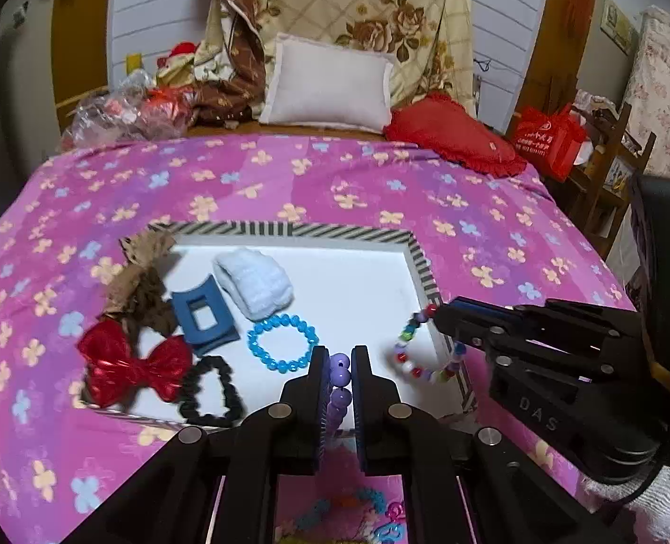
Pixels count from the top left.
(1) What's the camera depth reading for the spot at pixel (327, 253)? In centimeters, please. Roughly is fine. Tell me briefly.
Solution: Approximately 35 centimetres.
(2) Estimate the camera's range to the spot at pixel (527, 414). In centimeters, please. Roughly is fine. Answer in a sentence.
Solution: The spot at pixel (527, 414) sits about 8 centimetres away.
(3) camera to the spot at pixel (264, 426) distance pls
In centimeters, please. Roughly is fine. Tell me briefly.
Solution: Around 7 centimetres.
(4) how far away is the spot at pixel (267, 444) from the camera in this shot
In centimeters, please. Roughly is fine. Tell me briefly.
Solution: Roughly 6 centimetres from the viewpoint.
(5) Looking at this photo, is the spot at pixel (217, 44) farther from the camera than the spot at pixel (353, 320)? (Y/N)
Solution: Y
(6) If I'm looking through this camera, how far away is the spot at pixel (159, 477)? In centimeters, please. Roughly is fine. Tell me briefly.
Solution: Roughly 5 centimetres from the viewpoint.
